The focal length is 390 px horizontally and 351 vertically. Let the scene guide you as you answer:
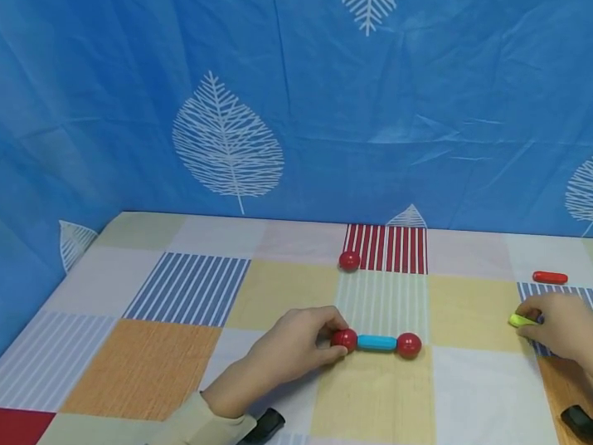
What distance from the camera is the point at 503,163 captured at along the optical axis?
575mm

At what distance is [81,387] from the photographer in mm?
504

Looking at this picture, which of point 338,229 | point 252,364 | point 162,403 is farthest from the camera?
point 338,229

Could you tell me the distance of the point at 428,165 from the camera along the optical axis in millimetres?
598

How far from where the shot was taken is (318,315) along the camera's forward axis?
0.459m

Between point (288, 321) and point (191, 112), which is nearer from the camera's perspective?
point (288, 321)

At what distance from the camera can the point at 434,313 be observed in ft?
1.798

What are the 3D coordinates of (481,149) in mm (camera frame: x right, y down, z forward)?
(280, -125, 565)

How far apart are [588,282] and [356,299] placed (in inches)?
15.22

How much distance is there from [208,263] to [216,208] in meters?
0.124

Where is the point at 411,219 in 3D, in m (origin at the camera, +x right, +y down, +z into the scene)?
(0.206, -0.006, 0.683)

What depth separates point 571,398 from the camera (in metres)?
0.425

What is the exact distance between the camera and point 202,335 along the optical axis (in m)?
0.551

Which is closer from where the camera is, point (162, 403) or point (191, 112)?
point (162, 403)

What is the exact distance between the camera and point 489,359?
481 mm

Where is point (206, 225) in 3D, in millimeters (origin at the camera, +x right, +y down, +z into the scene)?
(-156, 8, 728)

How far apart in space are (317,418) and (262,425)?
0.066 m

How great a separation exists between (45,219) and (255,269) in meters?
0.295

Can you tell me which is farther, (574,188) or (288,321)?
(574,188)

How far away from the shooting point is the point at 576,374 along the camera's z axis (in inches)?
17.52

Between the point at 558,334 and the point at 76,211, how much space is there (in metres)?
0.730

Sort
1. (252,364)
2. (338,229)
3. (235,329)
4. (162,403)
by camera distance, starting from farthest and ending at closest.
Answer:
(338,229) > (235,329) > (162,403) > (252,364)

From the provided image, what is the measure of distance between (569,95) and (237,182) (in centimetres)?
51.2
